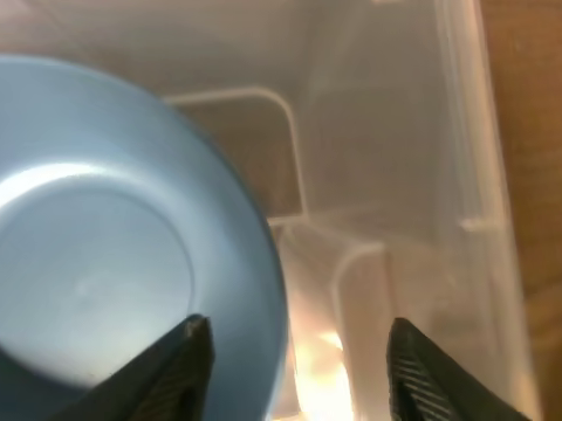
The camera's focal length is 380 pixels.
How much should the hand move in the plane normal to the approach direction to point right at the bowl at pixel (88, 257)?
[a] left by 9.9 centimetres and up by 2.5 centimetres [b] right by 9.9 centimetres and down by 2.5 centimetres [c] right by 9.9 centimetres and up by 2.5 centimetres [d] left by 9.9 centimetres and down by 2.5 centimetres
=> d
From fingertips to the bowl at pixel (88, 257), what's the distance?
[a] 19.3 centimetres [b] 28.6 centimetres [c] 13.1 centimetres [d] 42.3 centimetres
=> c
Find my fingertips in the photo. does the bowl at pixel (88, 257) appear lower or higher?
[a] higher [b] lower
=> a
